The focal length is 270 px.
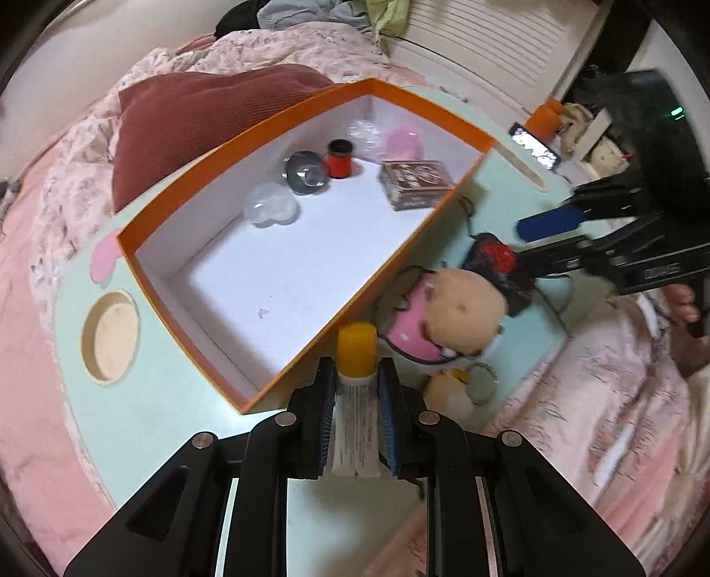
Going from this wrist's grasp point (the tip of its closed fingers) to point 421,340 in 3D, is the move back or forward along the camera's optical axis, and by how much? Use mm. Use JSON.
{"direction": "forward", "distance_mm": 41}

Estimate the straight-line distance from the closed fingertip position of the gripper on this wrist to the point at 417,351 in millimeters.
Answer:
56

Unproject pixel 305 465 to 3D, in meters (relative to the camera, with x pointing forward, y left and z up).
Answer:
(0.063, 0.013, -0.046)

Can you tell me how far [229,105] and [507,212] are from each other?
12.21 inches

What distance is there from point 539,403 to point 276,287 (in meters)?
0.196

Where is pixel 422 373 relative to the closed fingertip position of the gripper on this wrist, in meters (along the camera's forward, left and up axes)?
(0.033, -0.044, -0.013)

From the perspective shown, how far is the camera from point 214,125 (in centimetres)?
21.7

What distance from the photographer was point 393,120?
0.216 meters

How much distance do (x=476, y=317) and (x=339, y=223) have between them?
118mm

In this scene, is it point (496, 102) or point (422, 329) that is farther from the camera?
point (496, 102)

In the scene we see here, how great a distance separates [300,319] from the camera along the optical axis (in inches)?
6.69

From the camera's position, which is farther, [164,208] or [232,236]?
[232,236]

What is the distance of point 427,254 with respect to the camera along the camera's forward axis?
198mm

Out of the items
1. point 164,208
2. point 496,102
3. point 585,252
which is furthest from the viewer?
point 496,102

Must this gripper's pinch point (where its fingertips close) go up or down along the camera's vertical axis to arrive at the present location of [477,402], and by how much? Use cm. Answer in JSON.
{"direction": "down", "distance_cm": 3.5}

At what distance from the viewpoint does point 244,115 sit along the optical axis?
227 mm

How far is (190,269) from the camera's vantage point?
174 mm

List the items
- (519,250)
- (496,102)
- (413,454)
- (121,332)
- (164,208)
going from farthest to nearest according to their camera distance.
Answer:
(496,102), (519,250), (121,332), (164,208), (413,454)

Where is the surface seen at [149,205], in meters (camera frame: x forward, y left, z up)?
(0.124, 0.123, 0.056)

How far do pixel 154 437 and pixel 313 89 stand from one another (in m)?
0.382

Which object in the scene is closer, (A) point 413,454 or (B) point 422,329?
(A) point 413,454

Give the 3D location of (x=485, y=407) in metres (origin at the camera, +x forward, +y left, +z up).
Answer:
(0.157, -0.089, -0.073)

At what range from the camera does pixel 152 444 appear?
0.128m

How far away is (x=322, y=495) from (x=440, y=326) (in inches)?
4.84

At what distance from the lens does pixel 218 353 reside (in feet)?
0.476

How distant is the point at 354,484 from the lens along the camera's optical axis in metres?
0.135

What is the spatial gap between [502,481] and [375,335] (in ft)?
0.248
